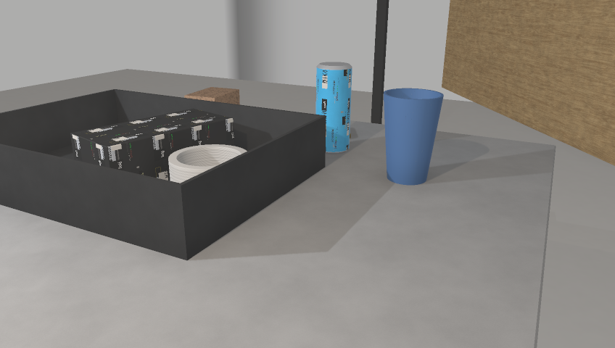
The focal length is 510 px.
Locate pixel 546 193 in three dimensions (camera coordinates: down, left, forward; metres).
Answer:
(0.024, -0.300, 0.636)

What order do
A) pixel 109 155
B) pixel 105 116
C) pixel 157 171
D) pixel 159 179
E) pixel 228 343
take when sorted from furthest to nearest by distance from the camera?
pixel 105 116, pixel 157 171, pixel 109 155, pixel 159 179, pixel 228 343

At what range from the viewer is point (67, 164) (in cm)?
50.9

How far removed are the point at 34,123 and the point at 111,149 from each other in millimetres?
241

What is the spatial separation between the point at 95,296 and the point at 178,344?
4.00 inches

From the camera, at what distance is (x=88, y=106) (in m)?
0.820

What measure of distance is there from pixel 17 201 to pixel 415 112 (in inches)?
18.63

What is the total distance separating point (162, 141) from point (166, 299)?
0.268 m

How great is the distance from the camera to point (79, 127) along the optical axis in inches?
31.95

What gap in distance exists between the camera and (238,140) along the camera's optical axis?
0.773m

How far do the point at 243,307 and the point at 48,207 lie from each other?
0.912 feet

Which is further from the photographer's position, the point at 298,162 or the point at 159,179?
the point at 298,162

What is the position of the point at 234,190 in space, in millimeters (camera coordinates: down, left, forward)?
(17, 75, 524)

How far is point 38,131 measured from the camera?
74.9 cm

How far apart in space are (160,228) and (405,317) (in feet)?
0.775

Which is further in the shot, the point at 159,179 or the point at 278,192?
the point at 278,192

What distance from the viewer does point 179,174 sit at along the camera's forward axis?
1.870ft

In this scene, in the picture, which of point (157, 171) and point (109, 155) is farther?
point (157, 171)

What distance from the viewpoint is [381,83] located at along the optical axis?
2.670 metres

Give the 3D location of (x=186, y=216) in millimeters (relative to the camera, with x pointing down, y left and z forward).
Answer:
(38, 110, 459)

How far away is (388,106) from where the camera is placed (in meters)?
0.634

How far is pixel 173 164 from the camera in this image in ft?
1.882

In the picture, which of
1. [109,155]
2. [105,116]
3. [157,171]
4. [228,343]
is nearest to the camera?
[228,343]
